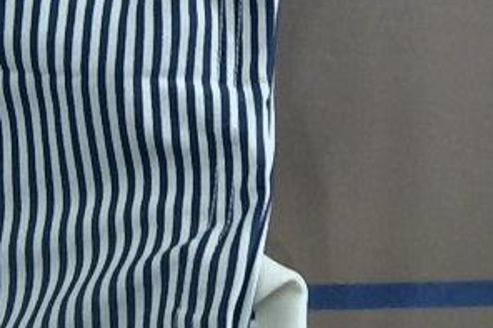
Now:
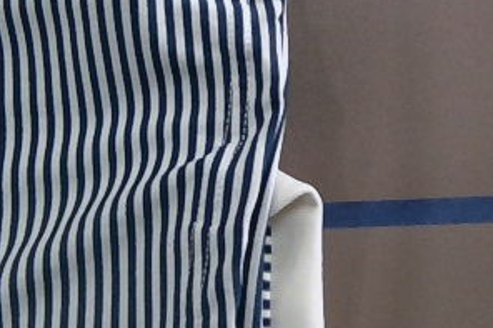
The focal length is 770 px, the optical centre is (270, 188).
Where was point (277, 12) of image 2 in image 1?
[264, 96]
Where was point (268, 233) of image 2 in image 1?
[253, 319]
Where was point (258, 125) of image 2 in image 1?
[244, 211]
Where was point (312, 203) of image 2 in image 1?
[297, 290]
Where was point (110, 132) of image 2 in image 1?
[94, 214]
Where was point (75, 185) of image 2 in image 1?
[57, 266]
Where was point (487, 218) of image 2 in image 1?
[472, 303]
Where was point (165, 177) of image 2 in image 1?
[149, 261]
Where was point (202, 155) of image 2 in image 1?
[186, 240]
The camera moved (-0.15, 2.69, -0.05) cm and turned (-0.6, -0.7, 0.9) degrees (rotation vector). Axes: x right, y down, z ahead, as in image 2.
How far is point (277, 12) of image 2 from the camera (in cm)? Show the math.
In image 1: (264, 96)
Lens distortion: small
Corrected for the turn = (264, 96) rotated by (0.6, 0.7, -0.9) degrees = (272, 88)
Disparity in y = 88 - 12 = 76 px
Pixels from centre = 88 - 188 = -100 px
Depth = (focal length × move down - pixels from centre × move ahead) / disparity = (770 × 2.69 - (-100) × (-0.05)) / 76 = (2071.3 - 5) / 76 = 2066.3 / 76 = 27.2 cm
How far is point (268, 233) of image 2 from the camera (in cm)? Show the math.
In image 1: (253, 319)
Lens distortion: small
Corrected for the turn = (253, 319) rotated by (0.6, 0.7, -0.9) degrees = (264, 311)
Disparity in y = 311 - 233 = 78 px
Pixels from centre = 311 - 188 = 123 px
Depth = (focal length × move down - pixels from centre × move ahead) / disparity = (770 × 2.69 - 123 × (-0.05)) / 78 = (2071.3 - (-6.15)) / 78 = 2077.45 / 78 = 26.6 cm
